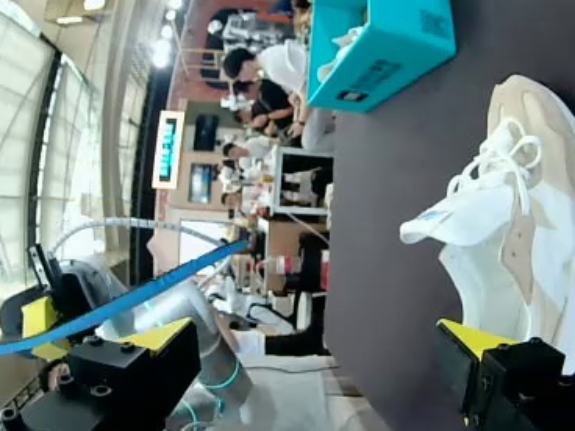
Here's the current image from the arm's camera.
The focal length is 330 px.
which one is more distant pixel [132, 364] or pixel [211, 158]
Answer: Pixel [211, 158]
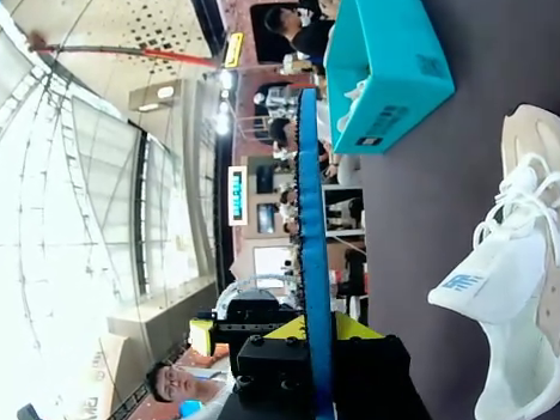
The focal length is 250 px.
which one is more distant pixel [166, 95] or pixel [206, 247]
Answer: Pixel [206, 247]
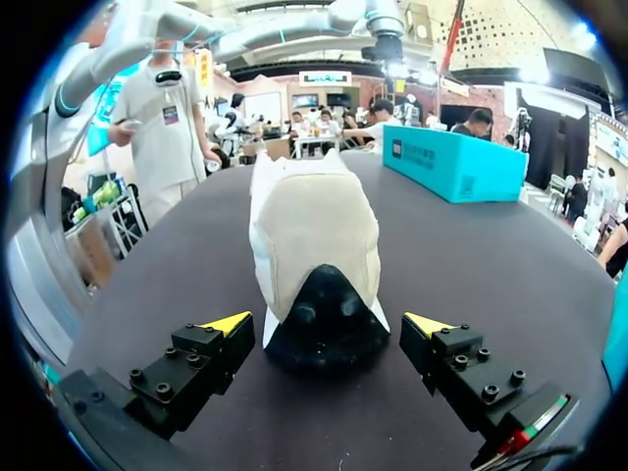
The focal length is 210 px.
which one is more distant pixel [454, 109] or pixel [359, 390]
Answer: Pixel [454, 109]
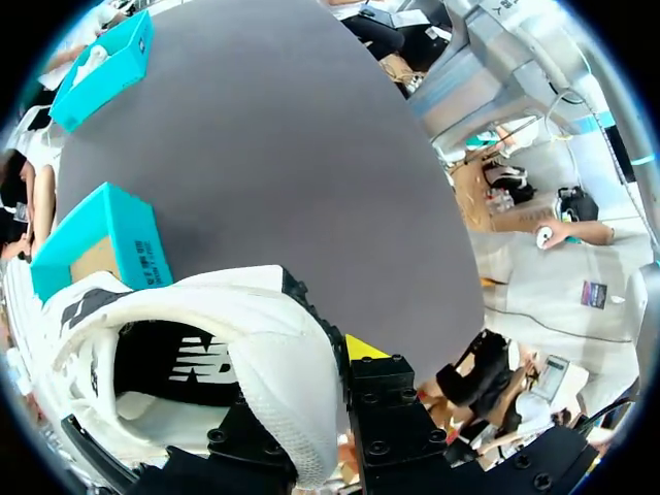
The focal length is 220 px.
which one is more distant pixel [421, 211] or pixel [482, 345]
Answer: Pixel [482, 345]
